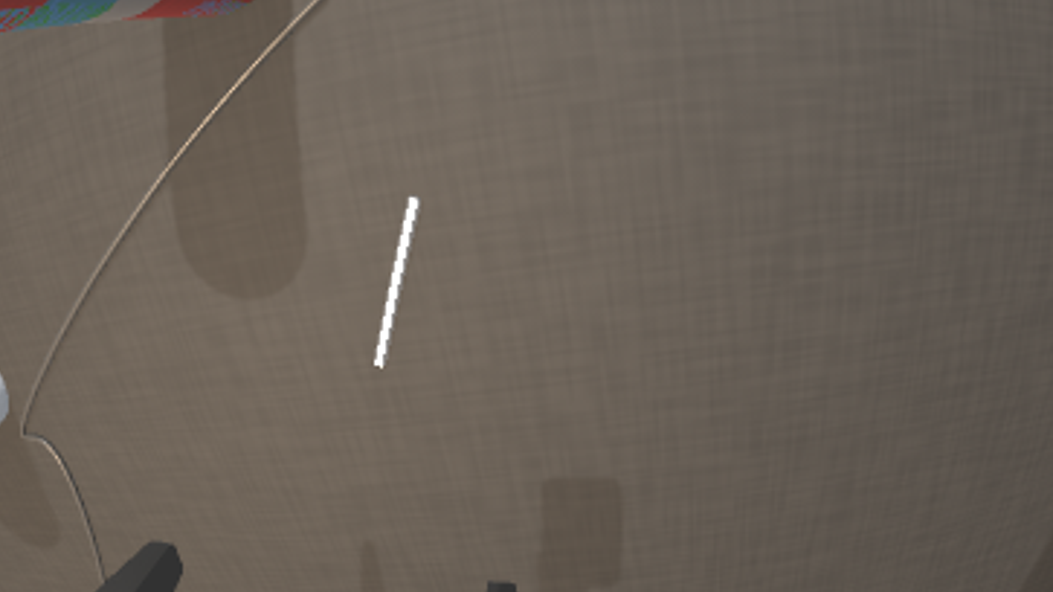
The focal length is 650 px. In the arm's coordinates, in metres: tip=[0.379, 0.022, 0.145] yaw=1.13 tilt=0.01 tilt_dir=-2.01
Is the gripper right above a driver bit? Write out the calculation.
Driver bit: at (395, 280)
Where the gripper would land: (425, 316)
Gap right in the picture ~ -0.010 m
Gap up in the picture ~ 0.016 m
Picture right, in the arm's axes = (cos(yaw), sin(yaw)) = (cos(1.13), sin(1.13)) = (0.427, 0.904)
Picture up, in the arm's axes = (-sin(yaw), cos(yaw)) = (-0.904, 0.427)
Move = gap right * picture right + gap up * picture up = -0.010 * (0.427, 0.904) + 0.016 * (-0.904, 0.427) = (-0.019, -0.002) m
Goal = tip + move = (0.379, 0.022) + (-0.019, -0.002) = (0.360, 0.020) m
Distance to move = sqrt((-0.019)**2 + (-0.002)**2) = 0.019 m
Lined up (within 0.02 m)? 0.019 < 0.02, so yes
